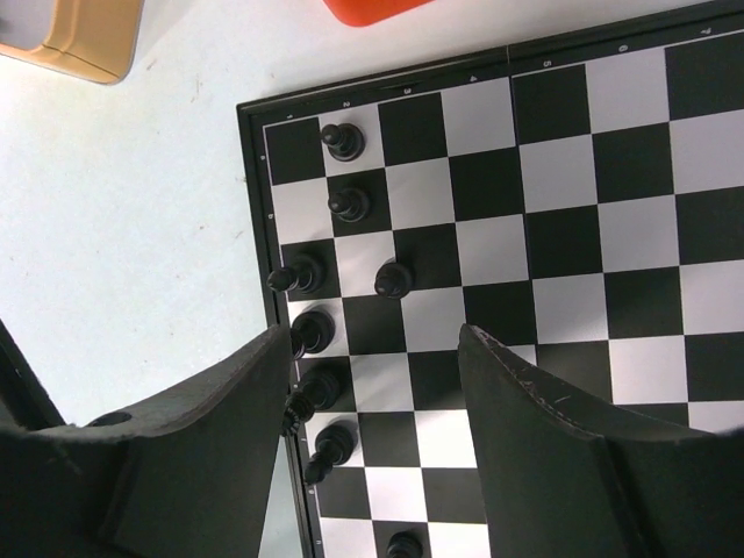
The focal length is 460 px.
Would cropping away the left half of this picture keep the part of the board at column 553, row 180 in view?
Yes
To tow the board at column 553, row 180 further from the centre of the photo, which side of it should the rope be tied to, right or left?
Right
